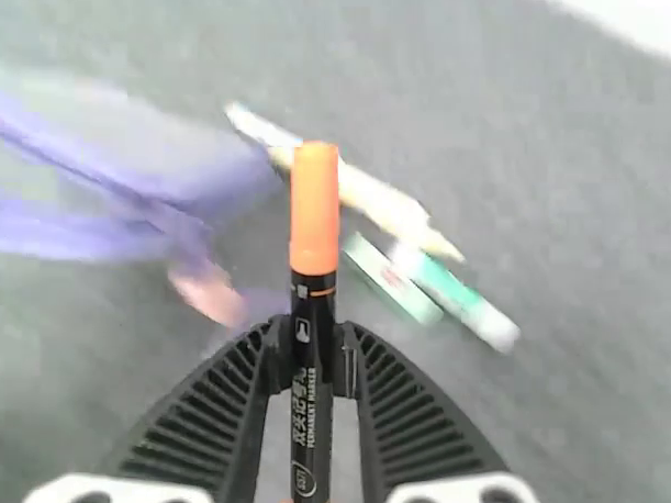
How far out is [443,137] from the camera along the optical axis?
357 millimetres

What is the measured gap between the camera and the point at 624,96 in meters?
0.39

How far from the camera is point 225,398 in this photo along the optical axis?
0.324ft

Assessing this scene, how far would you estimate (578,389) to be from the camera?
302mm

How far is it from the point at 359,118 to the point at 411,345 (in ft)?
0.54

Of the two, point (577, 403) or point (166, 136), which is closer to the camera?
point (577, 403)

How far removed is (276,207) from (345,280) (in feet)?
0.22

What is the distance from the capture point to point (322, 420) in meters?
0.13

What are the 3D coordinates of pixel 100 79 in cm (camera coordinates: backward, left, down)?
(-34.4, 16.0, -11.7)

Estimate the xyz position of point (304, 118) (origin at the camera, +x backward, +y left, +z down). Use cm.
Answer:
(-35.1, 2.2, -9.4)

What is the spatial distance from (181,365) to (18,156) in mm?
172

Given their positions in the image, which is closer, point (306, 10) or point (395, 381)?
point (395, 381)

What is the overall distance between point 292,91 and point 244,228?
0.363 feet

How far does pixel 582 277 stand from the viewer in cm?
33.0

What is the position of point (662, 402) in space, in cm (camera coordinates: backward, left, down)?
(-30.3, -20.4, 9.4)

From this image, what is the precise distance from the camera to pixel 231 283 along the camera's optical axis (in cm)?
30.4

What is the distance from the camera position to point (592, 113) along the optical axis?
0.38 meters

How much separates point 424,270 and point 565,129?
0.17 metres

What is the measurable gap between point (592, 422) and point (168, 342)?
25.7cm

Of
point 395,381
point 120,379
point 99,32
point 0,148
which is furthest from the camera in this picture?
point 99,32

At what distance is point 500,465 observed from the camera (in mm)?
81

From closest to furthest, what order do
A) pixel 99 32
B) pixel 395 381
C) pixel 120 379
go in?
pixel 395 381 → pixel 120 379 → pixel 99 32

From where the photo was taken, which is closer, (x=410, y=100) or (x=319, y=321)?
(x=319, y=321)
